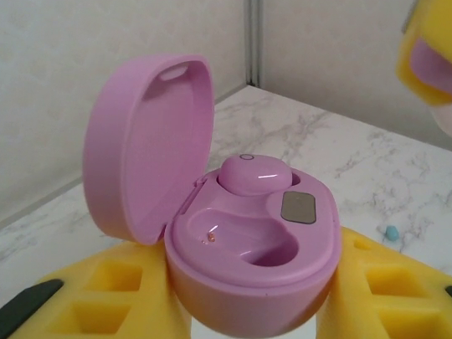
- If the robot grabbed the seated pink earbud at pixel (247, 175) when it meant to grab the lid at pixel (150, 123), did it err to the left or right?
- right
- If a level laser beam moves downward across the image from its top, which of the seated pink earbud at pixel (247, 175) or the lid does it cross first?
- the lid
- If the seated pink earbud at pixel (247, 175) were pushed toward the left edge of the photo, would it get horizontally farther from the lid?
- no
